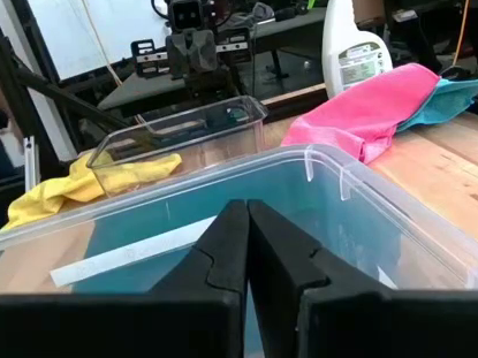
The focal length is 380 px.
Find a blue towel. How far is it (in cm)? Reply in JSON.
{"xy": [452, 98], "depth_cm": 51.5}
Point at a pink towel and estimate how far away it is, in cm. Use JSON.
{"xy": [354, 121], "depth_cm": 56.6}
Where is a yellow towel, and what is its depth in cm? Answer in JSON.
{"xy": [39, 203], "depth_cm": 63.0}
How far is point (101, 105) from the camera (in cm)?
124.1
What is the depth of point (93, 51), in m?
3.160
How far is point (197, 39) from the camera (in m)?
0.542
